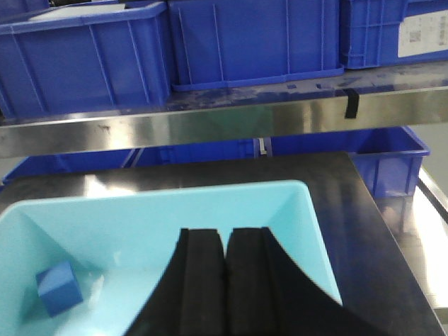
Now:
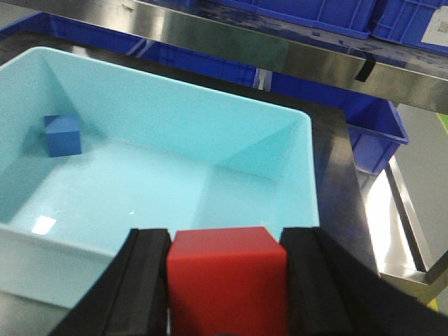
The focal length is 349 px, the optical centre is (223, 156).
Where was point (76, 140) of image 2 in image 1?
[73, 289]
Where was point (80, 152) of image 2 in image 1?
[81, 299]
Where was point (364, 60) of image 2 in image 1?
[346, 98]
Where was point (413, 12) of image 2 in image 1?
[379, 33]
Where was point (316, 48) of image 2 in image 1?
[294, 103]
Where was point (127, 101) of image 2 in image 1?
[116, 227]
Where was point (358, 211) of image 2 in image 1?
[402, 266]
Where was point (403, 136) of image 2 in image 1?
[422, 147]
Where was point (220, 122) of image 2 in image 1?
[217, 218]
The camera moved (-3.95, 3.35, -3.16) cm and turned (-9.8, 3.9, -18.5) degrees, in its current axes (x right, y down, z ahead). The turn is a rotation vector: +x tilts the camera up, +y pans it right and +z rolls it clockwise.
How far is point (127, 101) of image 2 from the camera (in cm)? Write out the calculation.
Match in image 1: (116, 227)
Lens distortion: small
Corrected for the turn = (116, 227) rotated by (9.8, -3.9, 18.5) degrees = (83, 127)
Parallax in x = 83 - 127 = -44 px
Pixels from centre = 83 - 223 = -140 px
Depth = (focal length * move right - pixels from centre * move ahead) / parallax = (349 * (-3.95) - (-140) * (-3.16)) / (-44) = (-1378.55 - 442.4) / (-44) = -1820.95 / (-44) = 41.4 cm
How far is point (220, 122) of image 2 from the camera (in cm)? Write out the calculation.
Match in image 1: (217, 218)
Lens distortion: small
Corrected for the turn = (217, 218) rotated by (9.8, -3.9, 18.5) degrees = (184, 150)
Parallax in x = 184 - 220 = -36 px
Pixels from centre = 184 - 223 = -39 px
Depth = (focal length * move right - pixels from centre * move ahead) / parallax = (349 * (-3.95) - (-39) * (-3.16)) / (-36) = (-1378.55 - 123.24) / (-36) = -1501.79 / (-36) = 41.7 cm
